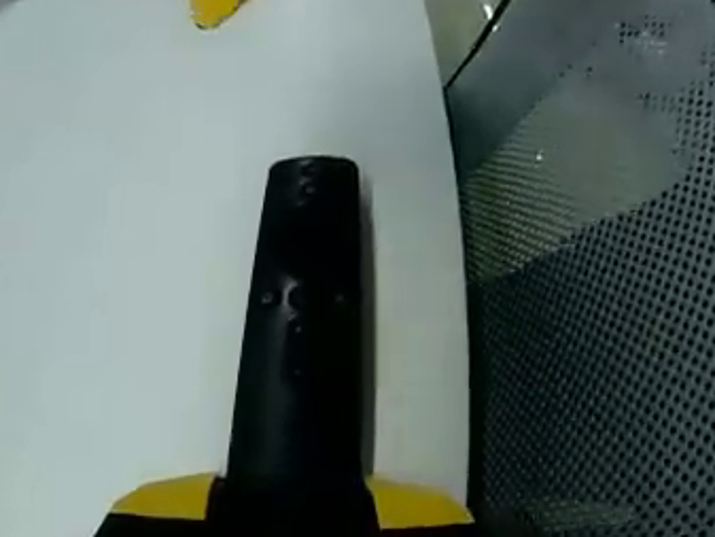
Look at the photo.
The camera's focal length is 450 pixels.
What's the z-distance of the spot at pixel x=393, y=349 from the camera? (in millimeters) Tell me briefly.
Along the camera's viewing axis, the spot at pixel x=393, y=349 is 157 millimeters out.
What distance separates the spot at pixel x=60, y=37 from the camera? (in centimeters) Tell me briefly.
The depth of the spot at pixel x=60, y=37 is 26.7 centimeters.
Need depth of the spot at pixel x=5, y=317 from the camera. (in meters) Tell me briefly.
In this image, the depth of the spot at pixel x=5, y=317 is roughly 0.143 meters.
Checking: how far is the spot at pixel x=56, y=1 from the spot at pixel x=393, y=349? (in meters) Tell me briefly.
Between the spot at pixel x=56, y=1 and the spot at pixel x=393, y=349, the distance is 0.450 meters.
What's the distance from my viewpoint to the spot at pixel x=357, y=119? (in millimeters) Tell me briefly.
The spot at pixel x=357, y=119 appears at a camera distance of 226 millimeters.
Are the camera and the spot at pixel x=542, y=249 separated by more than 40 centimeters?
no
